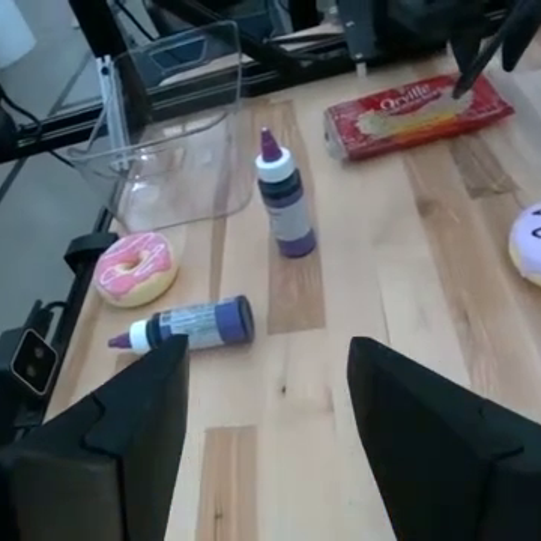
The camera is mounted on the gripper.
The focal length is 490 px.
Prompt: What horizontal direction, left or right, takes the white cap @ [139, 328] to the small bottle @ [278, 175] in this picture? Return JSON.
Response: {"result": "right"}

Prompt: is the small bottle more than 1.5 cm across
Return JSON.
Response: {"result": true}

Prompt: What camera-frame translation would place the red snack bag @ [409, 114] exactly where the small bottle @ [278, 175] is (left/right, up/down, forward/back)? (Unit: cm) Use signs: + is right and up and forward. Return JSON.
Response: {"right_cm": -15.1, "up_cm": -9.0, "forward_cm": -13.0}

